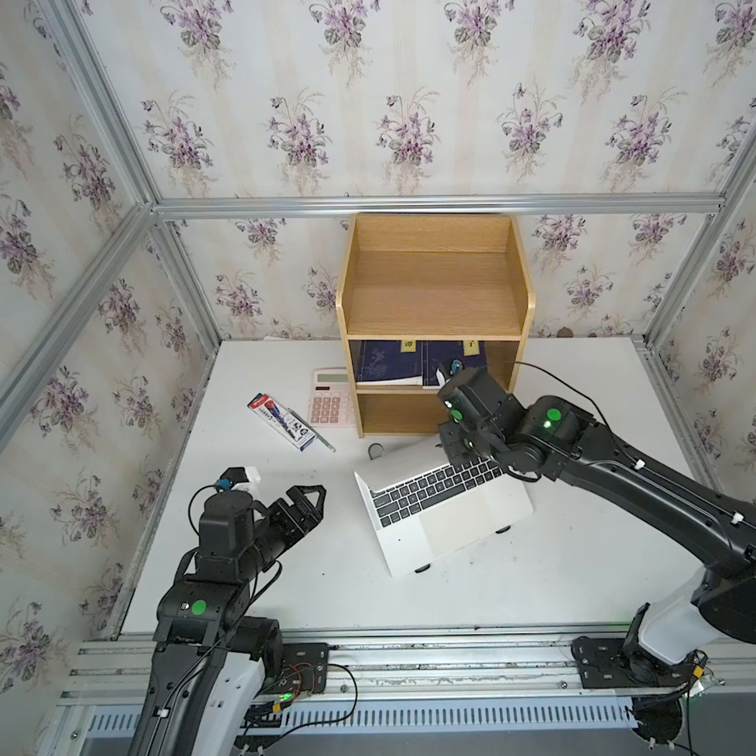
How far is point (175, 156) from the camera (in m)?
0.902
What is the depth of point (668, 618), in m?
0.568
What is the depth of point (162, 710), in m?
0.451
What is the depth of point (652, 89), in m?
0.836
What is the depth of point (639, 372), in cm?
118.6
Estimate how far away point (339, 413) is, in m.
1.063
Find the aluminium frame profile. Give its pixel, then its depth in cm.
(152, 210), 94.1 cm
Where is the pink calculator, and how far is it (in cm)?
(331, 405), 106.7 cm
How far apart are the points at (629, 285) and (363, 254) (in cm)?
67.8
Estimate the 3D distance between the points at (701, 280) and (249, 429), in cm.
111.9
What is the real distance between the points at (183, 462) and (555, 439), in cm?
84.6
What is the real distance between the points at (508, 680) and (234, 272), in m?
1.029
